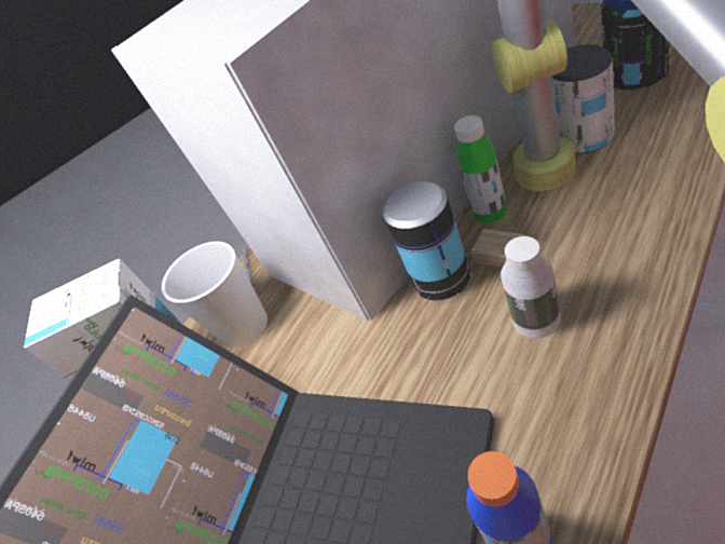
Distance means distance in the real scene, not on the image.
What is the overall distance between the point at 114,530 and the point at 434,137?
473 mm

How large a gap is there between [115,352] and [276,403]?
157 millimetres

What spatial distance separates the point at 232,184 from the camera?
59.0 centimetres

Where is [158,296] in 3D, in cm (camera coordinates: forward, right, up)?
(224.8, -78.7, -9.3)

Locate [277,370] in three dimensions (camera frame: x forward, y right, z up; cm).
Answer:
(63.6, -9.3, -10.9)

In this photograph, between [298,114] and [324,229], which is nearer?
[298,114]

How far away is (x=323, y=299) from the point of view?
682mm

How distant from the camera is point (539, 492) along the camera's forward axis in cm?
45.2

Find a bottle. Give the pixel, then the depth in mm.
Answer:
(530, 288), 496 mm

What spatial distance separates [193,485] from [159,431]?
55 millimetres

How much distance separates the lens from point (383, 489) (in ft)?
1.603

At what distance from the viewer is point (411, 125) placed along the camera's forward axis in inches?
23.17

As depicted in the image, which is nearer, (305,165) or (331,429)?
(305,165)

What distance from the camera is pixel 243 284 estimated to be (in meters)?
0.637

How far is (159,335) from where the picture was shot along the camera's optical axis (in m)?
0.528

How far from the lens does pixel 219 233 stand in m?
2.391

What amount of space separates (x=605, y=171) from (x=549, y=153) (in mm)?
76

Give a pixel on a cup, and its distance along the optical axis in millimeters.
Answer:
(224, 301), 619 millimeters
